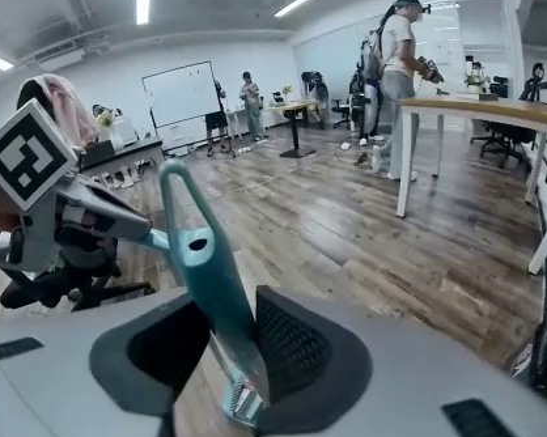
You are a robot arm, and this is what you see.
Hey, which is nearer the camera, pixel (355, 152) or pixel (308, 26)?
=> pixel (355, 152)
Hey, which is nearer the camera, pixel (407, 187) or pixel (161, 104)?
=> pixel (407, 187)
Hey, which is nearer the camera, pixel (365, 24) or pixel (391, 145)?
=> pixel (391, 145)
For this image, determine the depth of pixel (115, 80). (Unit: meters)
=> ~2.76 metres
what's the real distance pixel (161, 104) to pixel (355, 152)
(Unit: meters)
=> ~3.17 metres
